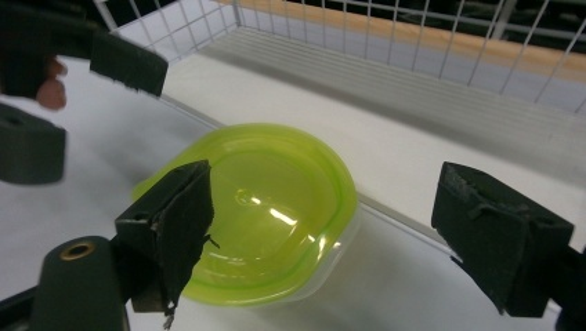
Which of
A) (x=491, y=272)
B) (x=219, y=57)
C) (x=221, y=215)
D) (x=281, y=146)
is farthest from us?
(x=219, y=57)

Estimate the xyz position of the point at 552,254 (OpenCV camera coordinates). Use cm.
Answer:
(5.5, 1.9, 6.3)

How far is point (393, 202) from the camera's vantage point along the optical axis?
0.635 feet

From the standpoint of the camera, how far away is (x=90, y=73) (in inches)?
15.05

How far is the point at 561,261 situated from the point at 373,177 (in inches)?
5.76

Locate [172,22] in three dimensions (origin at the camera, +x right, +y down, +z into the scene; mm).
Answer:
(-185, -220, 459)

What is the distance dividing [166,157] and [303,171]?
155 millimetres

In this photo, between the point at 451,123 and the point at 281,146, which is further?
the point at 451,123

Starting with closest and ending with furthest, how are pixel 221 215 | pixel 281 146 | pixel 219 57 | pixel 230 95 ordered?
pixel 221 215, pixel 281 146, pixel 230 95, pixel 219 57

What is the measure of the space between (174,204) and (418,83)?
26.3 centimetres

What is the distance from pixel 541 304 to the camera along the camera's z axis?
6.7 centimetres

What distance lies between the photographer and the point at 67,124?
12.27 inches

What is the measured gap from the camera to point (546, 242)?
2.43 inches

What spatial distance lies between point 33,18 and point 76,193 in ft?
0.484

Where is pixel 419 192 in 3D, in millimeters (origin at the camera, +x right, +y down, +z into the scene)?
(83, 18, 196)

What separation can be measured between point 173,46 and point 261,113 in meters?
0.223

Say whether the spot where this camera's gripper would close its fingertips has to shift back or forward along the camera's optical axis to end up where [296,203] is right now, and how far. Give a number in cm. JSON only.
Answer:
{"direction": "forward", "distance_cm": 3.6}

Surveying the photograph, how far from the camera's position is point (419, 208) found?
188 millimetres

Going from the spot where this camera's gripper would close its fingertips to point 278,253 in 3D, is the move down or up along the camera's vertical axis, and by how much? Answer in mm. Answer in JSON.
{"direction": "down", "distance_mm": 32}

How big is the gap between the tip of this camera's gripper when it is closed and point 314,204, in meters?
0.036

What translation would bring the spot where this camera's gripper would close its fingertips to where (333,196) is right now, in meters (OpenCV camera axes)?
(0.011, 0.008, 0.032)

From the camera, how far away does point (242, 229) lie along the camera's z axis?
0.144m

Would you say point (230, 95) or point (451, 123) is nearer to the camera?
point (451, 123)

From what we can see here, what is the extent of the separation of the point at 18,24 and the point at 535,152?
312 mm

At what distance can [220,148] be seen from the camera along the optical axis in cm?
17.6

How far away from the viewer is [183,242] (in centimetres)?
7.5

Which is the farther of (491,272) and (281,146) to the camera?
(281,146)
